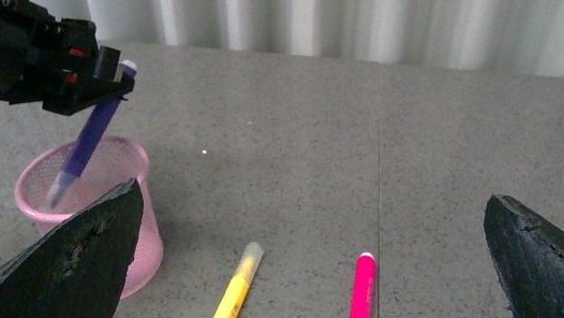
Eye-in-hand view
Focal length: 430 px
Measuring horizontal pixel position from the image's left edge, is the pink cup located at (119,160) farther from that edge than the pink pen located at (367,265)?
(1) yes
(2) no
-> (2)
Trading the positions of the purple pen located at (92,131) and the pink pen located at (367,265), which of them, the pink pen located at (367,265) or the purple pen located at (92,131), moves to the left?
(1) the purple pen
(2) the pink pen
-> (2)
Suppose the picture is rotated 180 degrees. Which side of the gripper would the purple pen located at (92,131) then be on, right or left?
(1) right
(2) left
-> (1)
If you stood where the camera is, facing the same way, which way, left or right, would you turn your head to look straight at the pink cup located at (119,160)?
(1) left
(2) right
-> (1)
